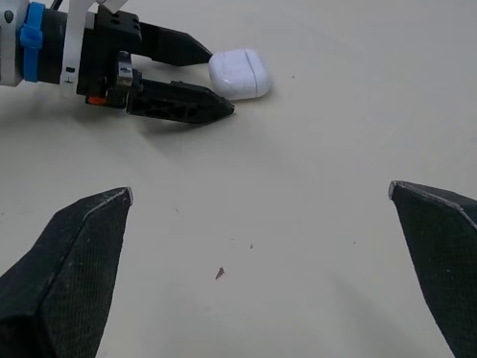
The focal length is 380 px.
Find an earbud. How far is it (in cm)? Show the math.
Location: (240, 74)
Edge pixels: (211, 79), (266, 70)
Size in the image = sqrt((266 - 211)**2 + (79 - 70)**2) = 56 px
Real size ~ 4.3 cm
Depth = focal length * real size / size in the image = 380 * 4.3 / 56 = 29.2 cm
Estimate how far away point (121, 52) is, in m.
0.245
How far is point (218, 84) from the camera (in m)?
0.287
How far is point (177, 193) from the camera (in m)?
0.237
